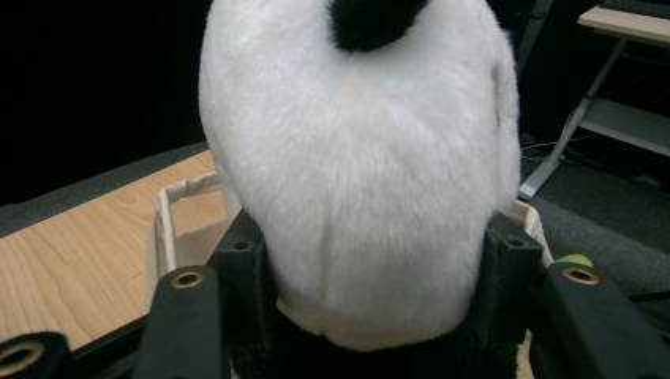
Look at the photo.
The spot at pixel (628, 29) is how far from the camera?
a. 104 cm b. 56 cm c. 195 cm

a.

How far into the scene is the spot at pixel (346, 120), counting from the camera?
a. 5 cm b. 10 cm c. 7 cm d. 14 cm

c.

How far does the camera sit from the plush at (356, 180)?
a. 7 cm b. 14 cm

a.

